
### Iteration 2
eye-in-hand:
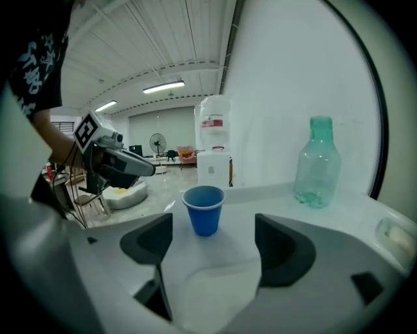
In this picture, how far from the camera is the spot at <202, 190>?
Approx. 18.9cm.

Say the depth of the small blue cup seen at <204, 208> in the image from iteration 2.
Approx. 13.5cm.

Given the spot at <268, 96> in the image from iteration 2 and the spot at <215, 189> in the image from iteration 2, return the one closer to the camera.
The spot at <215, 189> in the image from iteration 2.


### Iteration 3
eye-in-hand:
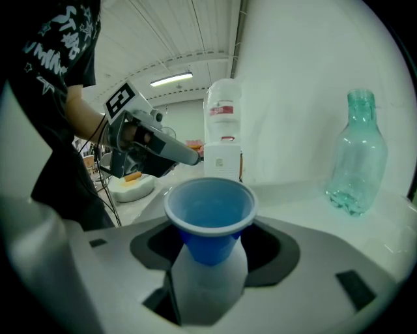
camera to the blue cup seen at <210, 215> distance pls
Approx. 10.4cm.

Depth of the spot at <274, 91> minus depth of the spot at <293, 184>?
Approx. 10.8cm.

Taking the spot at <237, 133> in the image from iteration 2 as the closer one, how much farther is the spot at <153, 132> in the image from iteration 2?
Approx. 239.4cm.

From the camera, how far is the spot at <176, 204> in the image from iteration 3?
Approx. 8.2cm.

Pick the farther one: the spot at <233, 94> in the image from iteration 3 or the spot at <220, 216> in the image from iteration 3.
The spot at <233, 94> in the image from iteration 3.

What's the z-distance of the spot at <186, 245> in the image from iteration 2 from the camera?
Approx. 13.7cm.

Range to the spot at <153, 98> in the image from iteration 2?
Approx. 323.9cm.

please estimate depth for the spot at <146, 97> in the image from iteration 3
Approx. 324.9cm.

